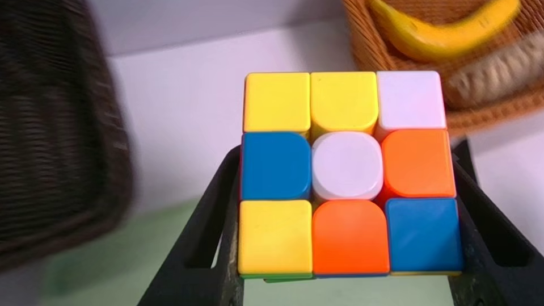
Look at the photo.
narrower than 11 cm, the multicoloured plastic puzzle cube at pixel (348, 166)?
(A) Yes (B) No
A
